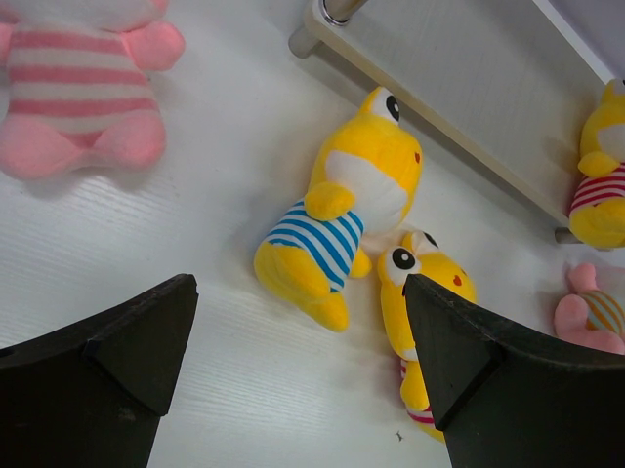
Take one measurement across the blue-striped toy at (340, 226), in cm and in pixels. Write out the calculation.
Actual span ≈ 16.4 cm
Opposite edges: (293, 302), (400, 130)
Span in the image = √((400 − 293)² + (302 − 130)²) = 203 px
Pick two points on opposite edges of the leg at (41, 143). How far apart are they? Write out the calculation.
Actual span ≈ 3.1 cm
Opposite edges: (41, 122), (41, 177)
Span in the image = 177 − 122 = 55 px
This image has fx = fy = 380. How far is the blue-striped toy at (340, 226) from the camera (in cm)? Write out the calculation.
Distance from the camera = focal length × actual span / span in the image = 380 × 16.4 / 203 = 30.7 cm
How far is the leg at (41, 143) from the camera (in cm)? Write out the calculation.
Distance from the camera = focal length × actual span / span in the image = 380 × 3.1 / 55 = 21.4 cm
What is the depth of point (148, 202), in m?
0.295
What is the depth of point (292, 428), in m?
0.351
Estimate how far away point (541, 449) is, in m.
0.067
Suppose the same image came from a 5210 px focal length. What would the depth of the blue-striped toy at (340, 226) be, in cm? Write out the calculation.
Distance from the camera = focal length × actual span / span in the image = 5210 × 16.4 / 203 = 420.9 cm
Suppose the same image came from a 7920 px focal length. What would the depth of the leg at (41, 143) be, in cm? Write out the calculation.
Distance from the camera = focal length × actual span / span in the image = 7920 × 3.1 / 55 = 446.4 cm
